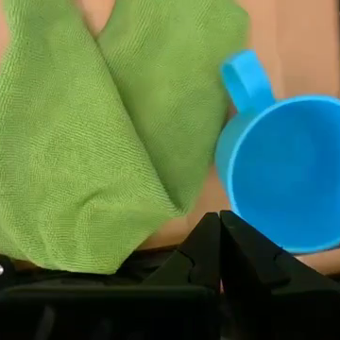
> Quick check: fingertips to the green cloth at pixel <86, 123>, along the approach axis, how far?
119 mm
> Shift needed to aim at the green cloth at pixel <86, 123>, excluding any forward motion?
79 mm left; 15 mm up
